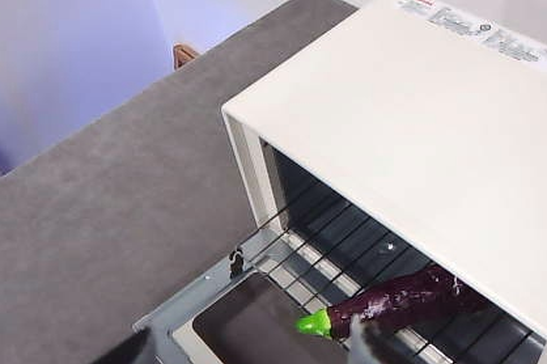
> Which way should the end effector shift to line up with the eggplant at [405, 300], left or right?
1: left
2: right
2: right
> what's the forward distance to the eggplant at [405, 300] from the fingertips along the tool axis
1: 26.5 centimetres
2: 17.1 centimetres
1: 26.5 centimetres
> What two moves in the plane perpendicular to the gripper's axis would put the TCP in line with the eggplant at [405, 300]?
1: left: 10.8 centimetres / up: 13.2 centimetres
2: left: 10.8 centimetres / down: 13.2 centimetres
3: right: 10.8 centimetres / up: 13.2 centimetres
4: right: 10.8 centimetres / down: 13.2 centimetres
4: right: 10.8 centimetres / down: 13.2 centimetres
